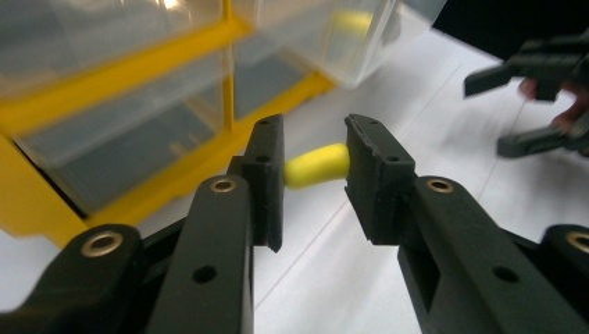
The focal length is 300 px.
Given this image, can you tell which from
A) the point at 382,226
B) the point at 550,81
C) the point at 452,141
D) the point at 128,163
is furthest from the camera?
the point at 452,141

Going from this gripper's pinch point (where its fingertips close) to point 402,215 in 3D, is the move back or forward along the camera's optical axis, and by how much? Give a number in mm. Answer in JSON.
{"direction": "back", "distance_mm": 22}

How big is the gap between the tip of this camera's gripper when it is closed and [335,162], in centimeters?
1.1

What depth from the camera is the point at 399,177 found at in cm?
8.3

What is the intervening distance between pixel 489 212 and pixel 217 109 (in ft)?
0.84

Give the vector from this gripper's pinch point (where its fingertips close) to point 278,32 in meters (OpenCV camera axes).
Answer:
(-0.014, -0.070, 0.058)

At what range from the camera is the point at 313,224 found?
0.24 m

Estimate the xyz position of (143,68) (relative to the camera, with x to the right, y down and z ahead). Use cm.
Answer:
(-7.4, -4.8, 14.8)

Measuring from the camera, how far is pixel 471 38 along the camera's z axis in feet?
3.67

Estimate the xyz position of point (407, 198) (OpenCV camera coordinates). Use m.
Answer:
(0.031, 0.009, 0.083)

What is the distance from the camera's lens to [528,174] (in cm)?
31.2

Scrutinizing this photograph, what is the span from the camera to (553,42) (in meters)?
0.27

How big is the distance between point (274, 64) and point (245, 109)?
0.05m

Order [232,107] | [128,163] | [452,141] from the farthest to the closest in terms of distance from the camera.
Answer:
1. [452,141]
2. [232,107]
3. [128,163]

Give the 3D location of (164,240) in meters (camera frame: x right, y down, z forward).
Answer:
(-0.032, 0.018, 0.075)

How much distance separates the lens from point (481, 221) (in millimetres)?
65

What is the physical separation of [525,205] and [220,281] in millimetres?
332

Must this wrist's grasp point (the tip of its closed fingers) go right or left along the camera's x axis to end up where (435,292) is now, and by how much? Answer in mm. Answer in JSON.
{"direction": "right", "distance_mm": 26}

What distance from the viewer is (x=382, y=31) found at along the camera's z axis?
0.14m

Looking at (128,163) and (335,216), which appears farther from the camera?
(335,216)

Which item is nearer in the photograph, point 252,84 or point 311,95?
point 252,84

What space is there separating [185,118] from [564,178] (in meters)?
0.38

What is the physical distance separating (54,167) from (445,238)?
172 mm

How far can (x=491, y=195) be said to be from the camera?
0.29 m

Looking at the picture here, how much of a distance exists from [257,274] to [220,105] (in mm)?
125

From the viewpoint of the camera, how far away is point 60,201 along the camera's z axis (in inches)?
5.88

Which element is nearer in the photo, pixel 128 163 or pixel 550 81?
pixel 128 163
